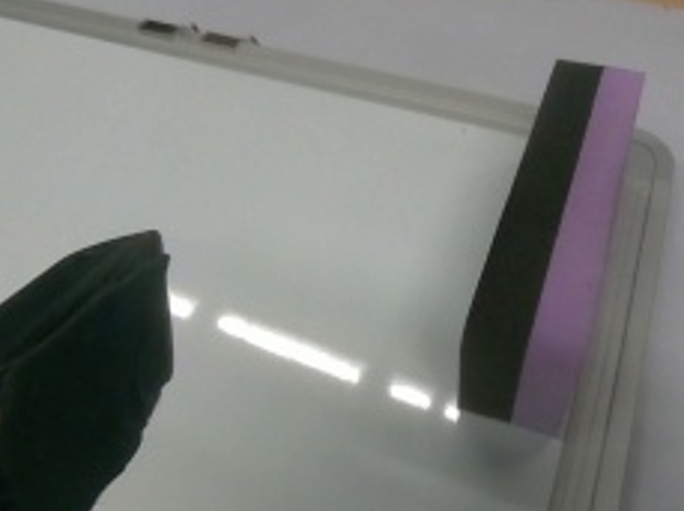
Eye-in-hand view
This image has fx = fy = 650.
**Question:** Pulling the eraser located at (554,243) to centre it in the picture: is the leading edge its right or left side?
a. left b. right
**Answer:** a

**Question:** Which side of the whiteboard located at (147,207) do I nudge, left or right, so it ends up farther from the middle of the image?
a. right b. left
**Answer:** a

